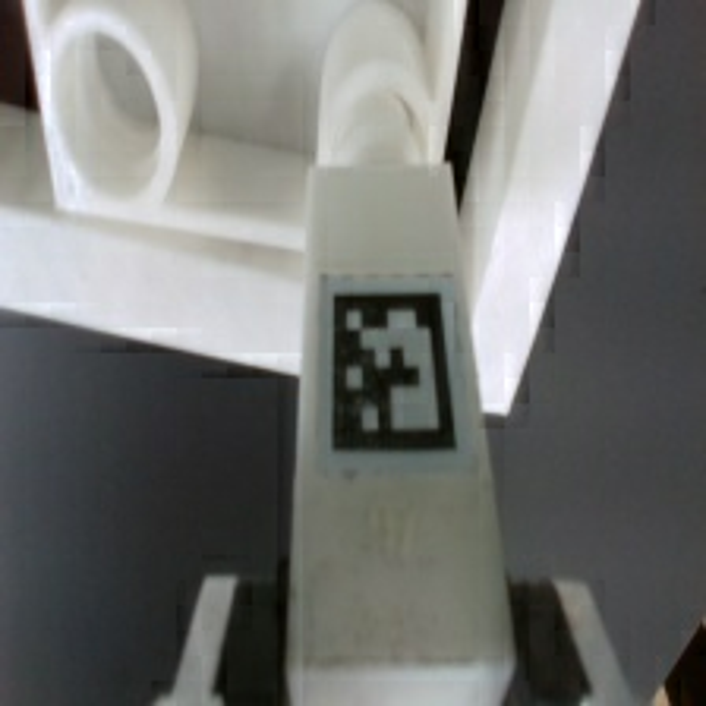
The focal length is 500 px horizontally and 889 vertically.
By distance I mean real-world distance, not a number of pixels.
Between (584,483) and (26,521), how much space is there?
25.5cm

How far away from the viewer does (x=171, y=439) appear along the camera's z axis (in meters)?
0.211

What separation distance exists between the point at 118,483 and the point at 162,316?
88mm

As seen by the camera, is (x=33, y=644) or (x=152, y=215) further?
(x=33, y=644)

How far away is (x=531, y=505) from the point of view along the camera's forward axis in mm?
235

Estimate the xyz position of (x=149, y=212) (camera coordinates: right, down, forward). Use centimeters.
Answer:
(-6.1, -2.2, 14.5)

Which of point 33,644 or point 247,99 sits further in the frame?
point 33,644

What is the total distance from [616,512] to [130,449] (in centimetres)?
22.1

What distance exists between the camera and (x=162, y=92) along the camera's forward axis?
131mm

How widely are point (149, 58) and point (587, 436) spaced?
0.622 feet

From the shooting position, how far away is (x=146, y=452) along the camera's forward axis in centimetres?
21.4

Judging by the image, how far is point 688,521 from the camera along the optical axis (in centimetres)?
24.1

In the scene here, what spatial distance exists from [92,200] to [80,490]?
109mm

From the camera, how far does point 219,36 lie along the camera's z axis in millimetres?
153

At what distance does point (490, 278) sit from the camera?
15.3 centimetres

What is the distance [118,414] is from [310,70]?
116 millimetres

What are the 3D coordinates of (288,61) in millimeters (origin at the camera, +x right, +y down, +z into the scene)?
(-22, -50, 156)

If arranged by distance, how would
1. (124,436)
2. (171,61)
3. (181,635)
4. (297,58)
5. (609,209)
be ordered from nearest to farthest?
1. (171,61)
2. (297,58)
3. (609,209)
4. (124,436)
5. (181,635)

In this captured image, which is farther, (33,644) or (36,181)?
(33,644)

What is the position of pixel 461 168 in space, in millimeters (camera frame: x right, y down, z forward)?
(35, -34, 169)

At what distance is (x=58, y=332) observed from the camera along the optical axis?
189 millimetres

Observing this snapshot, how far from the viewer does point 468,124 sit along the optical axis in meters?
0.163

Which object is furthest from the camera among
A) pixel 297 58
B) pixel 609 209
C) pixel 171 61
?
pixel 609 209
